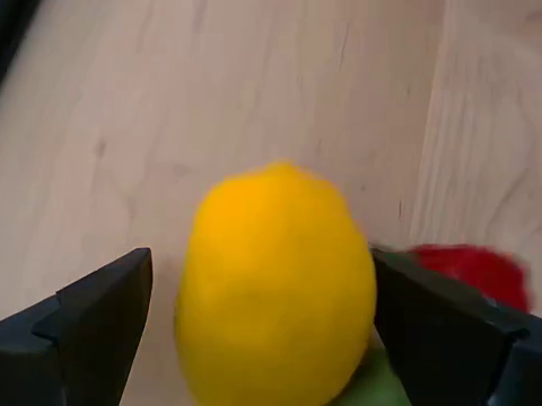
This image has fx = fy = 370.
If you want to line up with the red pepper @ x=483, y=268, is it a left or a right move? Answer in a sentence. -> The side of the gripper that the red pepper @ x=483, y=268 is on is the right.
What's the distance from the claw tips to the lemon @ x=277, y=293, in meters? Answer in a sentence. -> The separation between the fingertips and the lemon @ x=277, y=293 measures 0.034 meters.
